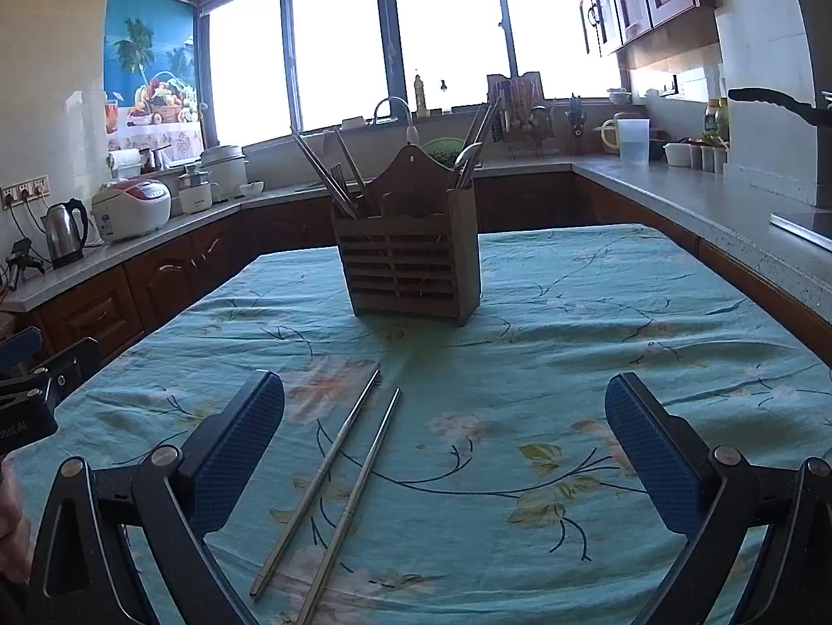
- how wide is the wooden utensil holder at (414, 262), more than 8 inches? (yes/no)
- no
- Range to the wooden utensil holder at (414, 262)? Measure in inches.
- 15 inches
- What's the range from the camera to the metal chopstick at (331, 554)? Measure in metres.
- 0.14 metres
